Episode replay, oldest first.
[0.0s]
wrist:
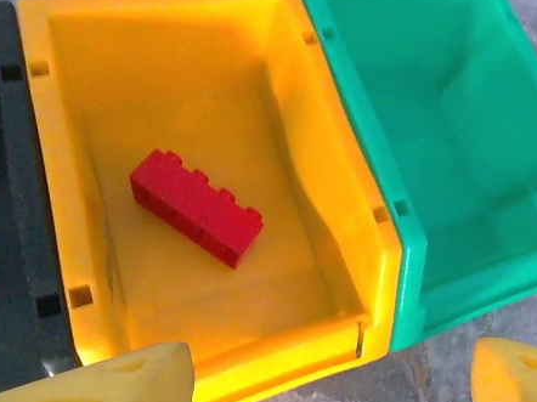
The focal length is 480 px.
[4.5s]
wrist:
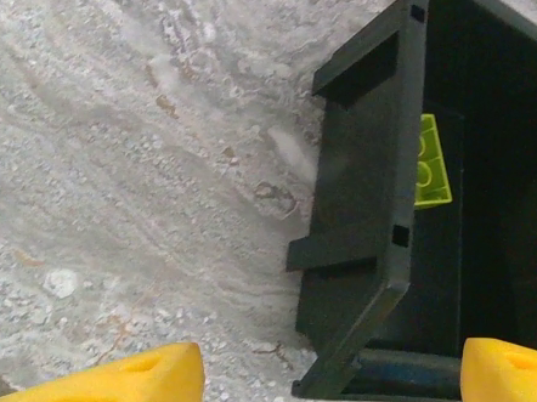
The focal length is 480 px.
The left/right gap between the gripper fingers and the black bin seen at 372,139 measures 0.7 inches to the right.
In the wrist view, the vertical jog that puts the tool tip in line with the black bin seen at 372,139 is 0.2 inches up.
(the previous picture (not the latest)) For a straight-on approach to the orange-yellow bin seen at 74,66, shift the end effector 4.5 inches to the left and 1.1 inches up.
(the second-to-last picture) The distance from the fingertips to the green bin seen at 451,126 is 9.9 inches.
